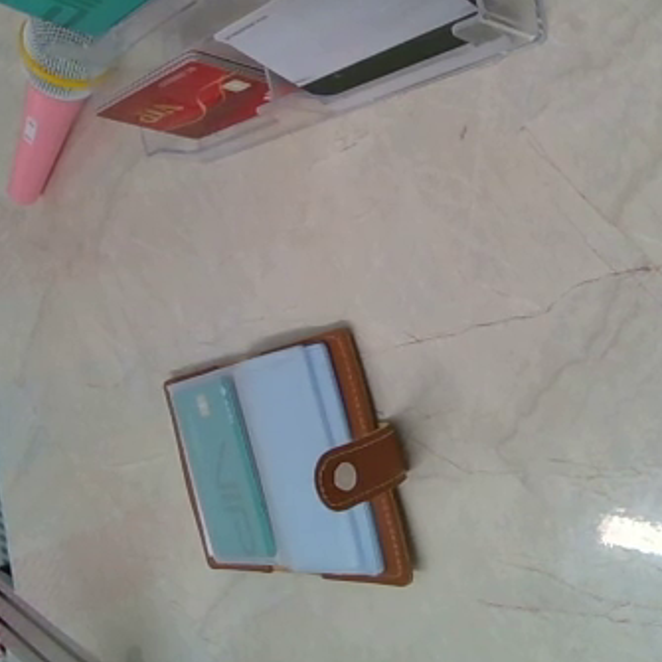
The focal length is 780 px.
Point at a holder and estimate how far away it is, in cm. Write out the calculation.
Pixel: (287, 461)
Edge pixels: (263, 352), (327, 578)
Size in the image = √((327 − 263)² + (578 − 352)²) = 235 px
Actual size ≈ 10.1 cm
Depth = focal length × actual size / size in the image = 780 × 10.1 / 235 = 33.5 cm
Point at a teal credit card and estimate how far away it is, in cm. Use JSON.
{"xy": [220, 471], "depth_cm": 38.8}
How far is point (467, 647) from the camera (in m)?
0.29
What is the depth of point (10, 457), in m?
0.66
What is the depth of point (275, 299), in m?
0.36
